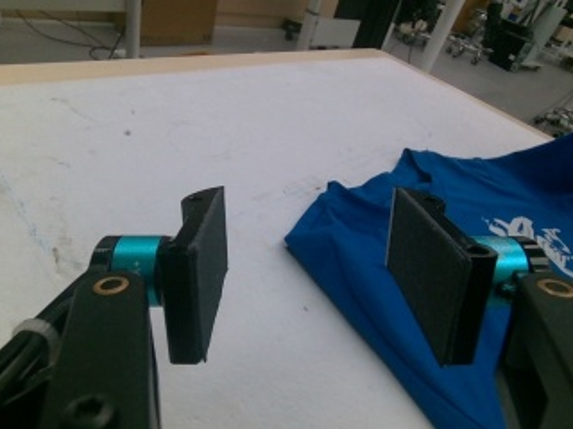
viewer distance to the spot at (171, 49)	214 centimeters.
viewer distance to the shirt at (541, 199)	38 centimeters.
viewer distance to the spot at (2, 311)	16 centimeters.
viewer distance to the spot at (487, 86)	308 centimeters.
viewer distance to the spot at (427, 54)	206 centimeters.
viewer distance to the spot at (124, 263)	8 centimeters.
